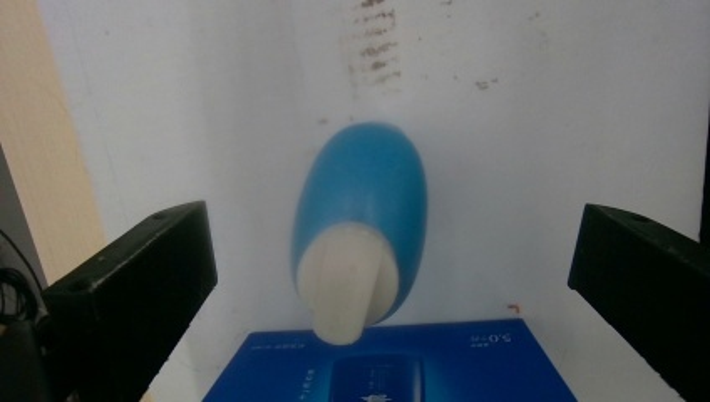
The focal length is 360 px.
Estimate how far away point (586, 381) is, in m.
0.318
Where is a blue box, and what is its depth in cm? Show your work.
Position in the image: (459, 362)
Edges: (231, 360), (548, 360)
Size in pixels = 548 - 231 = 317 px
Physical size ≈ 24.2 cm
Distance from the camera = focal length * physical size / size in pixels = 360 * 24.2 / 317 = 27.5 cm
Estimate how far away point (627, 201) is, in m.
0.283
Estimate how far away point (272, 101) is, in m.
0.289
